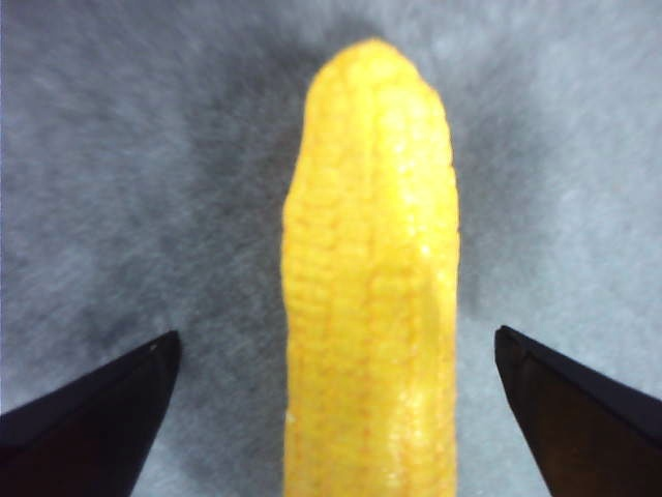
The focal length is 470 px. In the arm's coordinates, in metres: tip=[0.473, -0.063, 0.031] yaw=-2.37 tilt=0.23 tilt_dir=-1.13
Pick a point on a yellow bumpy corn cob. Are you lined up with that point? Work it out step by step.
Yellow bumpy corn cob: pixel (370, 240)
Spot straight below the gripper: (338, 344)
Offset right in the picture ≈ 0.005 m
Offset up in the picture ≈ 0.033 m
Picture right, in the arm's axes = (cos(yaw), sin(yaw)) = (cos(-2.37), sin(-2.37)) = (-0.717, -0.697)
Picture up, in the arm's axes = (-sin(yaw), cos(yaw)) = (0.697, -0.717)
Move = offset right × picture right + offset up × picture up = 0.005 × (-0.717, -0.697) + 0.033 × (0.697, -0.717) = (0.019, -0.027) m
Target = tip + move = (0.473, -0.063) + (0.019, -0.027) = (0.492, -0.090) m
Distance to move = √(0.019² + (-0.027)²) = 0.033 m
Lined up (within 0.02 m)? 0.033 ≥ 0.02, so no
